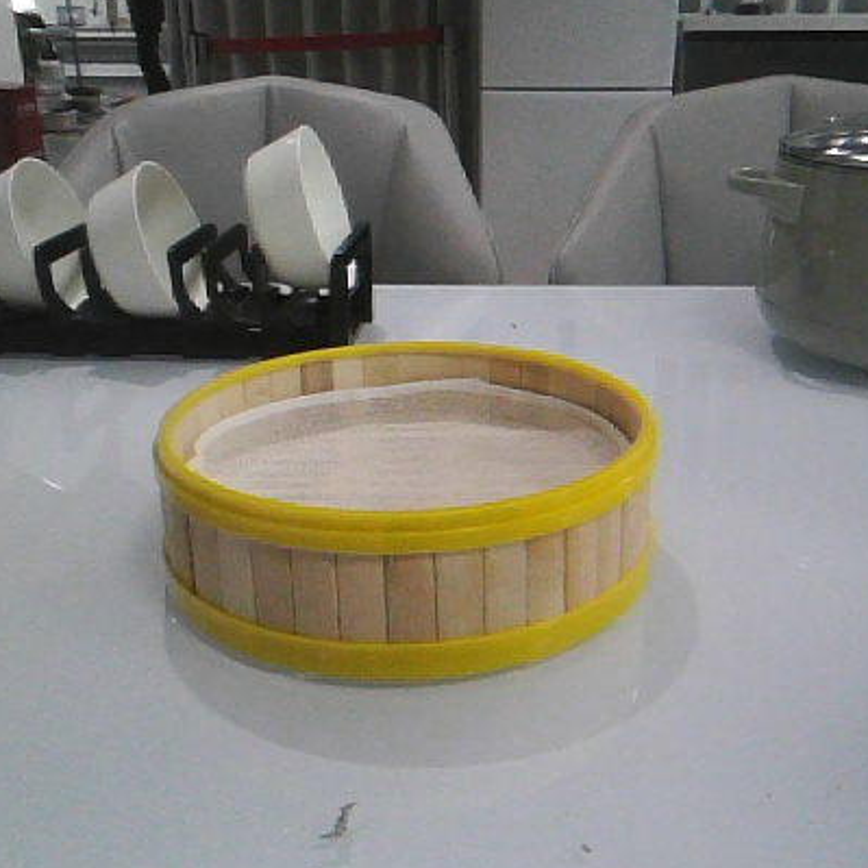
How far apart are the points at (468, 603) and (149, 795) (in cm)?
12.7
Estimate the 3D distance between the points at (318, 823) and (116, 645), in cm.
14.1
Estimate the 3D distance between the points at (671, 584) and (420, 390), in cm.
18.3
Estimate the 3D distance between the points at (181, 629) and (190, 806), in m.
0.110
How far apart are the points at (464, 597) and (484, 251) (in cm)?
65.6
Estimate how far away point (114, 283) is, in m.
0.743
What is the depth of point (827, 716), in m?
0.389
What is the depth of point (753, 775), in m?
0.359
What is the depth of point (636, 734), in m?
0.381
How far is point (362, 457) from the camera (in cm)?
53.0
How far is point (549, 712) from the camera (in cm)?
39.2
